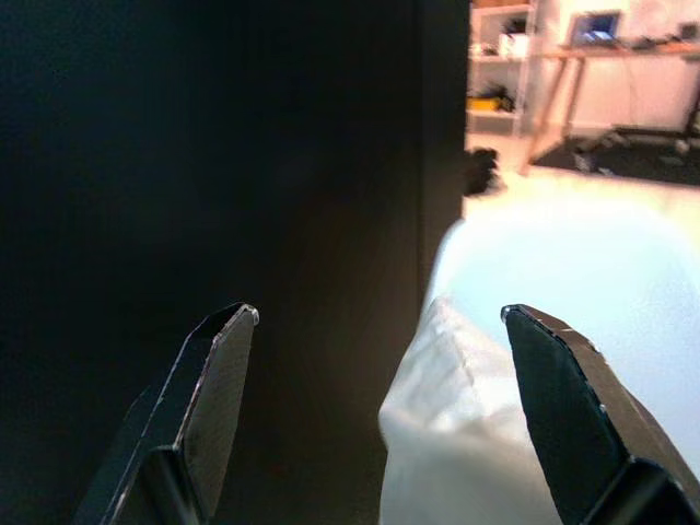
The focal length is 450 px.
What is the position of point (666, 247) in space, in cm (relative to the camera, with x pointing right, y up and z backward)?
(29.7, 1.4, -42.0)

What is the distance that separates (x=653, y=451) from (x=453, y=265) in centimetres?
36.0

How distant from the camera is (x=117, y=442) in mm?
67

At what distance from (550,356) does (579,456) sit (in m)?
0.02

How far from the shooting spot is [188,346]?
85mm

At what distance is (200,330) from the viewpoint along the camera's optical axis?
0.09 m

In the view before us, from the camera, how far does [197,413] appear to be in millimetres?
72

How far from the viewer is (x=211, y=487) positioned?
0.08m

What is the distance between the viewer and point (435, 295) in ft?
1.37

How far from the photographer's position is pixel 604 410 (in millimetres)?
71

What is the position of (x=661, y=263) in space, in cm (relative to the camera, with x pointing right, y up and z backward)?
(29.2, -0.1, -42.1)

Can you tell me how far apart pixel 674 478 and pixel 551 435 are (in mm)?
24

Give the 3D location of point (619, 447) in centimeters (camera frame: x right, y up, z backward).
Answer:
(4.0, -2.8, -6.7)

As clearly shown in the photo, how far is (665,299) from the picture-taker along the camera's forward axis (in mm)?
422

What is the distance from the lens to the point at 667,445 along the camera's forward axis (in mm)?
68

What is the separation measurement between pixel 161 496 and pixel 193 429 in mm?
10
